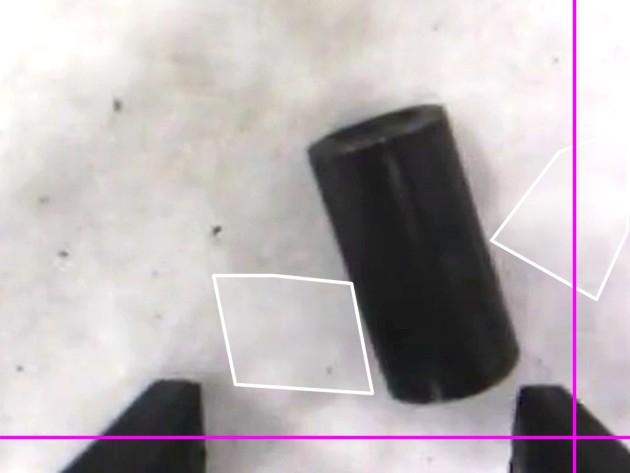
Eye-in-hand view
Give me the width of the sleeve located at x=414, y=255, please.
2 cm
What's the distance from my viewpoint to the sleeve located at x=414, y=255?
11 cm
